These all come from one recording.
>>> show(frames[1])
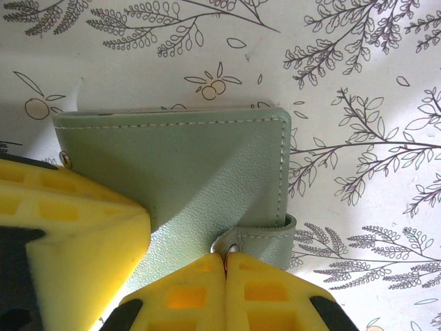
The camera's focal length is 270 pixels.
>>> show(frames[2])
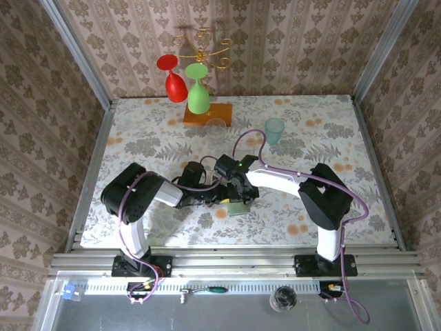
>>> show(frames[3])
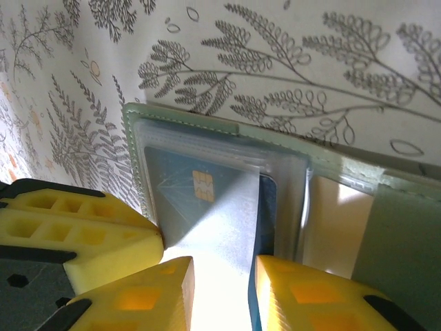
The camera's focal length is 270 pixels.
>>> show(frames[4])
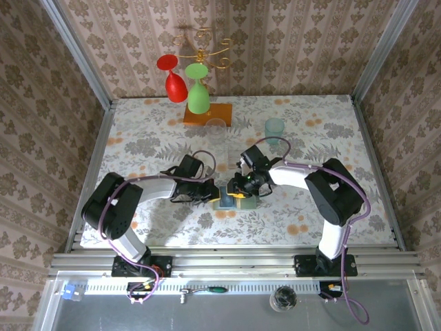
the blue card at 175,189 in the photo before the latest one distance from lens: 110 mm
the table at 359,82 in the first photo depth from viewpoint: 95 mm
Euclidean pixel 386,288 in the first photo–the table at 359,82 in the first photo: 99 mm
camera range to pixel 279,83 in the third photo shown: 74 mm
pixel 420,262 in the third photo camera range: 63 mm
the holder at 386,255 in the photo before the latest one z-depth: 68 mm
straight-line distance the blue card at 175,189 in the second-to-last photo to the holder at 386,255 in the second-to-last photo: 75 mm
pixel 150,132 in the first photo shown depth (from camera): 86 mm
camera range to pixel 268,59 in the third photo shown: 73 mm
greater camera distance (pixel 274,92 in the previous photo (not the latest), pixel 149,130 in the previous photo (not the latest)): pixel 149,130 in the previous photo (not the latest)
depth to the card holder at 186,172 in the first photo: 90 mm
